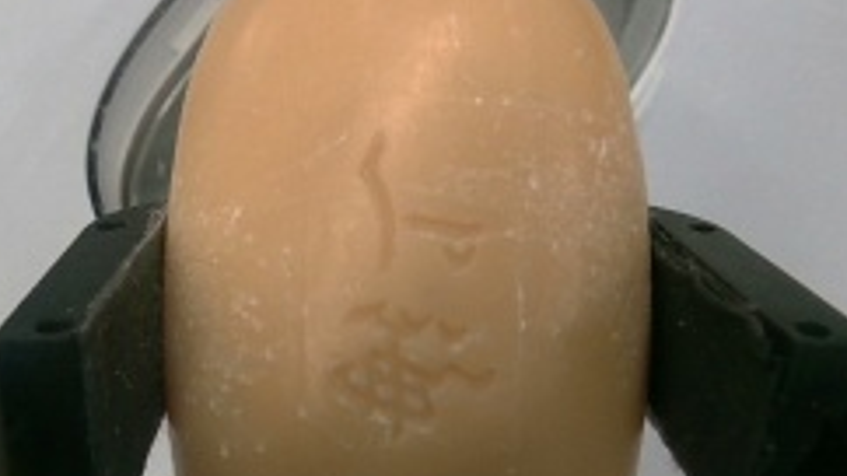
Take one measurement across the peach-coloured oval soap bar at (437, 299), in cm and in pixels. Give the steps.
Physical size ≈ 5.4 cm
Opposite edges: (166, 299), (645, 299)
Size in pixels = 645 - 166 = 479 px
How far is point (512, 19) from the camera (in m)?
0.079
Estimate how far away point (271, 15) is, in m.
0.082
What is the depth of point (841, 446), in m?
0.073
